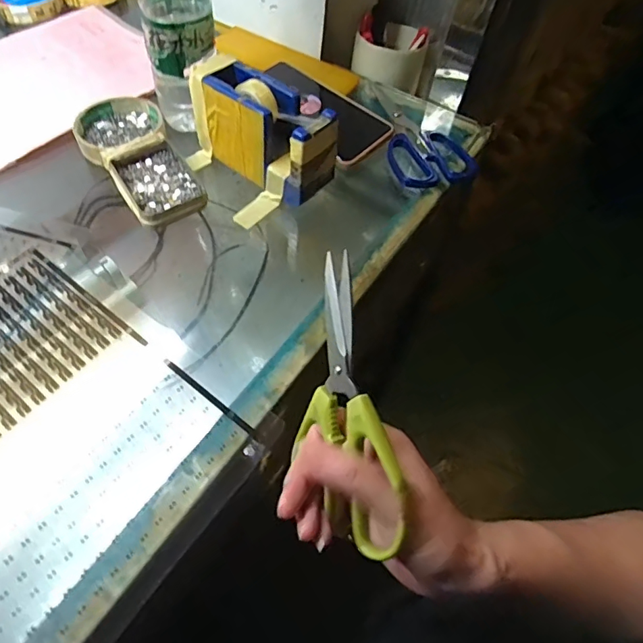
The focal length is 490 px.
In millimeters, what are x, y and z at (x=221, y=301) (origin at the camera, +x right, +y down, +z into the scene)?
(-119, -25, 572)

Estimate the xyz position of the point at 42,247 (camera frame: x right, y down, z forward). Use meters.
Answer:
(-0.226, -0.060, 0.375)

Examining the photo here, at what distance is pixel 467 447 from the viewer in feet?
4.161

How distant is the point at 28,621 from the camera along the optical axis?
0.842 ft

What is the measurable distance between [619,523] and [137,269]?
0.523 m

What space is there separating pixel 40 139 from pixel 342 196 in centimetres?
37.6

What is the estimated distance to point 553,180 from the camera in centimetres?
170.0

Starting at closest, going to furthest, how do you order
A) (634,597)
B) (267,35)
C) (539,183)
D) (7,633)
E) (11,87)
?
(7,633) < (634,597) < (11,87) < (267,35) < (539,183)

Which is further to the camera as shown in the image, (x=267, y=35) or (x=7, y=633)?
(x=267, y=35)

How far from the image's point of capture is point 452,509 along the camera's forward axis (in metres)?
0.291

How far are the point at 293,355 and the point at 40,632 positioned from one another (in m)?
0.203

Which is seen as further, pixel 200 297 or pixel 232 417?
pixel 200 297

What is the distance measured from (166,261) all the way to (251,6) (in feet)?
1.072

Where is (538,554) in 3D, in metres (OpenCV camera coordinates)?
(0.121, 0.130, 0.302)

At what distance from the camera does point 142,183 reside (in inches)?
16.52

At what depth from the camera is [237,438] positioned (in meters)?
0.315

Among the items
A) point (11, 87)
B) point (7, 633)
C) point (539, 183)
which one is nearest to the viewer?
point (7, 633)

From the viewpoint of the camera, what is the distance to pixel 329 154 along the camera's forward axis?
1.296 ft

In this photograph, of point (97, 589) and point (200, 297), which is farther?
point (200, 297)

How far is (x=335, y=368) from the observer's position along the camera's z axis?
0.290 m

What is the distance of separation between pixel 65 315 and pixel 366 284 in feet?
0.755

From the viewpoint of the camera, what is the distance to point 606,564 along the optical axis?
313 millimetres

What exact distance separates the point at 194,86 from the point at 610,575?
1.476 ft
